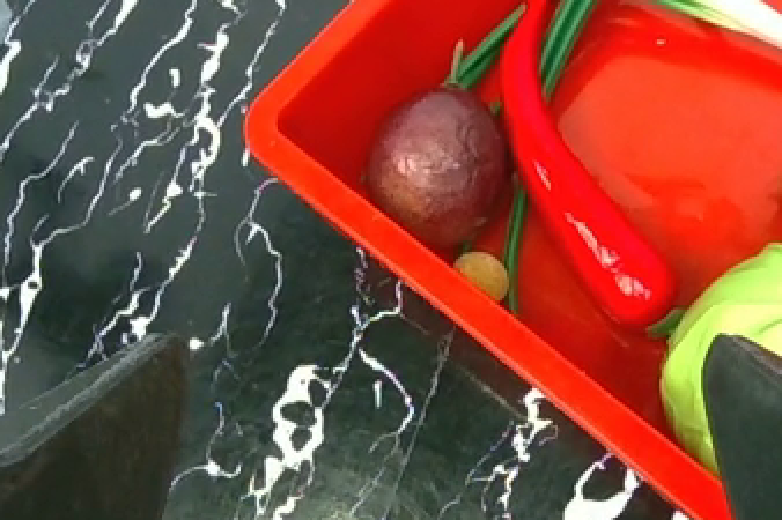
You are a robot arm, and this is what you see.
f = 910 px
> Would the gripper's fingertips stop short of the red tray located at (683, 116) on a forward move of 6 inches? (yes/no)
Yes.
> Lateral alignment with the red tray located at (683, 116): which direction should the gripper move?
Right.
